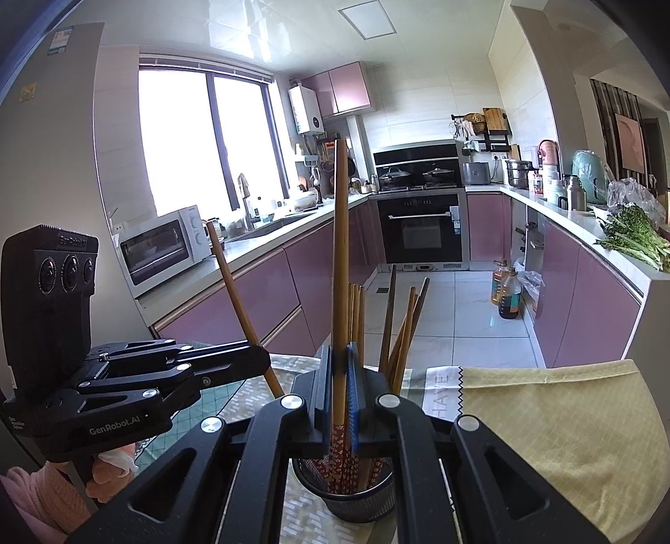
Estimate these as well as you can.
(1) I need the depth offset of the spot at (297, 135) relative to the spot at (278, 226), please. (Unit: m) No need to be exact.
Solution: roughly 0.5 metres
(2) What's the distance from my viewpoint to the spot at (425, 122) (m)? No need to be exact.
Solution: roughly 2.2 metres
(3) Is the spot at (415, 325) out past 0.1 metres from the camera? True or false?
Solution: true
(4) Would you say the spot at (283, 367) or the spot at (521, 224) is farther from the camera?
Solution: the spot at (521, 224)
